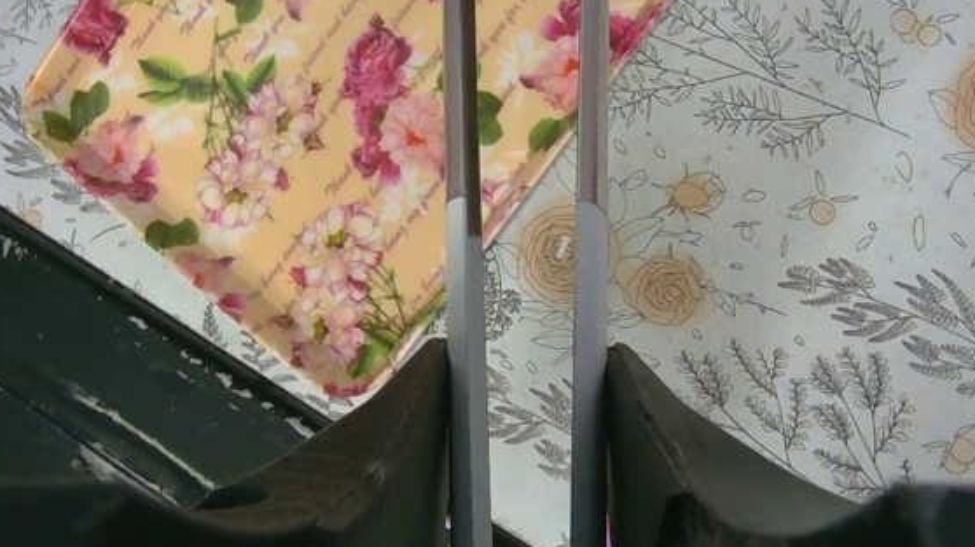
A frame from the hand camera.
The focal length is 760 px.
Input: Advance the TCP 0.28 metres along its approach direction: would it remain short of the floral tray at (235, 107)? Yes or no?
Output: no
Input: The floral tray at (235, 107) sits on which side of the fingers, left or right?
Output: left
